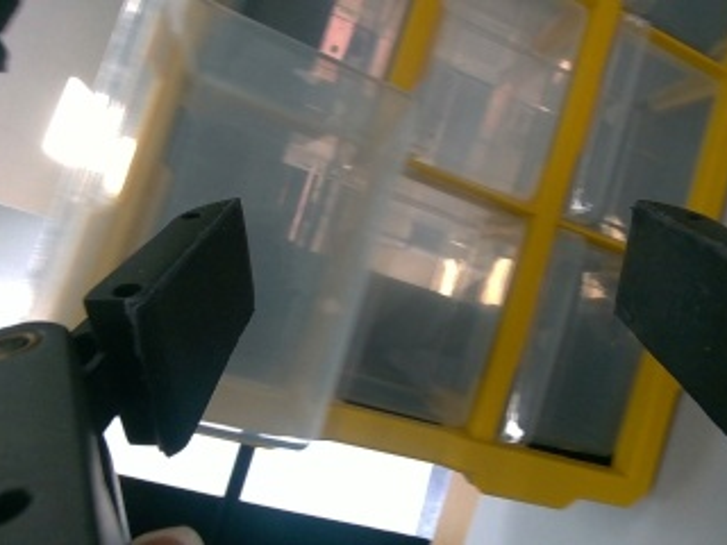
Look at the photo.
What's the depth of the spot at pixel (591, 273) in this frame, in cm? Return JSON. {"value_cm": 25.9}
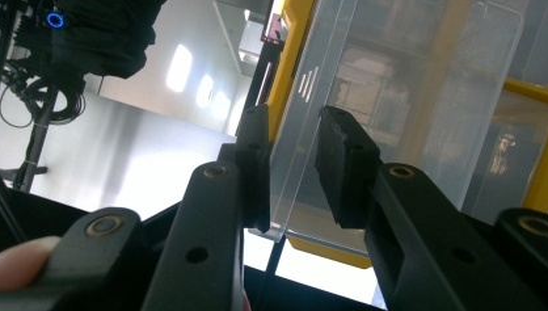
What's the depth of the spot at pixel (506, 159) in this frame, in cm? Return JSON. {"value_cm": 19.1}
